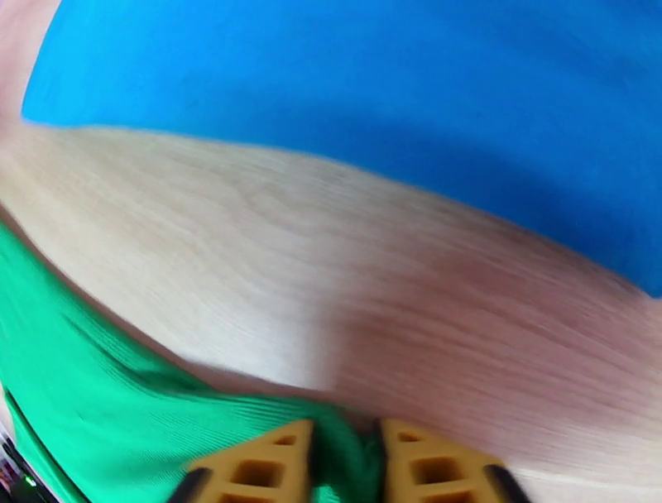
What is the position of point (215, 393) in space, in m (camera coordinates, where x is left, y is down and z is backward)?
(0.040, 0.043, -0.101)

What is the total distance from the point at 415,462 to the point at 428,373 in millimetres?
25

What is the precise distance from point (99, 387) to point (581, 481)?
0.646ft

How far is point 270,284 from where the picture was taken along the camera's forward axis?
0.090m

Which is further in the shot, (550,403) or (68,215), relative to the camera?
(68,215)

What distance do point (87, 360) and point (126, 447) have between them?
0.048 metres

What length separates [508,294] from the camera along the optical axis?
7.6 cm

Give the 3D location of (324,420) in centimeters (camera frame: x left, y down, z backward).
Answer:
(0.5, 4.5, -9.0)

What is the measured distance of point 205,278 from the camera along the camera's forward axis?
0.311 feet

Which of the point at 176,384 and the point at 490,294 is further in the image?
the point at 176,384

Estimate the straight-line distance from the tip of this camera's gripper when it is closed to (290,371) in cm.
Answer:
2.4

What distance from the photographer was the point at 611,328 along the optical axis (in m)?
0.070

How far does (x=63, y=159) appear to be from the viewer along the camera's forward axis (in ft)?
0.349

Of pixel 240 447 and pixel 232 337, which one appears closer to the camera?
pixel 240 447

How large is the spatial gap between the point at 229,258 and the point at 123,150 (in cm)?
5.7

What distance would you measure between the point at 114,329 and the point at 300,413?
0.079 m

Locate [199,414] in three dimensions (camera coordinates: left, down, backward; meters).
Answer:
(0.048, 0.052, -0.101)

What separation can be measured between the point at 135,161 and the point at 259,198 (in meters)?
0.050

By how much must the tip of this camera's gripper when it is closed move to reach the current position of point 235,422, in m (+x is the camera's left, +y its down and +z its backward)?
(0.036, 0.003, -0.008)

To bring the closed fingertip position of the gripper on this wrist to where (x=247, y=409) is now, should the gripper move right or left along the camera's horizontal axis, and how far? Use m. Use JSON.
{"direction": "left", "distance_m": 0.031}

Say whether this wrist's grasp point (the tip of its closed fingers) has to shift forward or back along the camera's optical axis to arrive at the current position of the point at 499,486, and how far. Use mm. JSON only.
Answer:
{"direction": "back", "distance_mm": 38}

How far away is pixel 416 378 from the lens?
8.5 cm

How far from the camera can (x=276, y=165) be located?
0.275ft

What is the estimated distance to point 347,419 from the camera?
0.302 feet

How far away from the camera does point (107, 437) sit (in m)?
0.127
